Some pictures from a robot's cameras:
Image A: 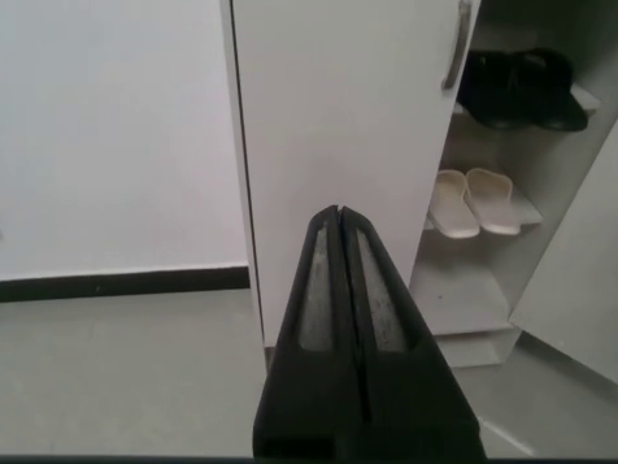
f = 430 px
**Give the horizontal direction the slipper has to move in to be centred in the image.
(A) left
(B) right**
A

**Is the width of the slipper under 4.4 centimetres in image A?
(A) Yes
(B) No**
B

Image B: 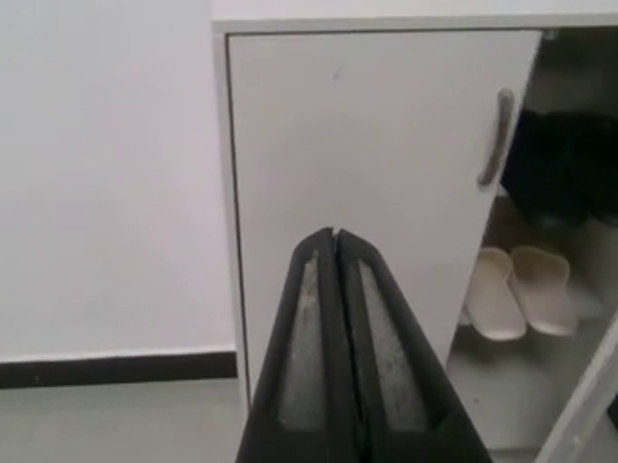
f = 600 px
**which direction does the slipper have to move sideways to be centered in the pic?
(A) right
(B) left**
B

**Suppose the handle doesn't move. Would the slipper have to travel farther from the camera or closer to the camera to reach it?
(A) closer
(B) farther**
A

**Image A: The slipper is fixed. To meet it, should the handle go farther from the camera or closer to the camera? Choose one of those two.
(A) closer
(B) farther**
B

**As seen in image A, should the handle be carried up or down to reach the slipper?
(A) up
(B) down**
B

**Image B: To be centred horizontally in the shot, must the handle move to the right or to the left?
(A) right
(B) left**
B

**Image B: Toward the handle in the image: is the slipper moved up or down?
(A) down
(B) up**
B

